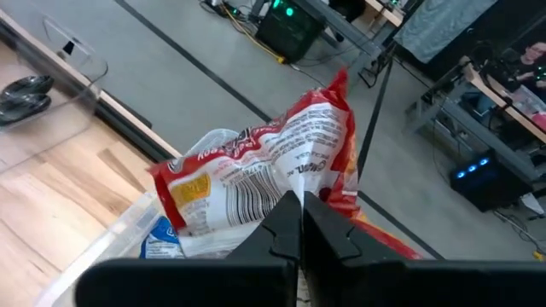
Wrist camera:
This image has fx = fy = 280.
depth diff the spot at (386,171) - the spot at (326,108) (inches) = 92
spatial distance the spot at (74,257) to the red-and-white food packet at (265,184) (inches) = 12
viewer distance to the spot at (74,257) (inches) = 12
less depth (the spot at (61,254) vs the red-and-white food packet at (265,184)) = red-and-white food packet at (265,184)
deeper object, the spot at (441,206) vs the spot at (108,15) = spot at (441,206)
